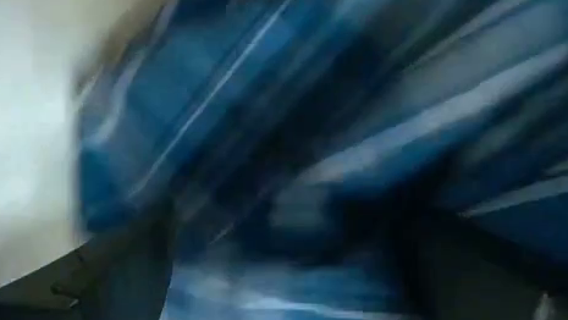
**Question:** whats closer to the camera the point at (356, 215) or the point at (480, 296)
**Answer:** the point at (480, 296)

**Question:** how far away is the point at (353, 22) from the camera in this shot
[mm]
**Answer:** 93 mm

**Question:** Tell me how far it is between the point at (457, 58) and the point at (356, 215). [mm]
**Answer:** 42 mm

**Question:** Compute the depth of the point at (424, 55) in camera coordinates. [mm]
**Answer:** 89 mm

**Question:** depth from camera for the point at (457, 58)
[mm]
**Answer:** 87 mm

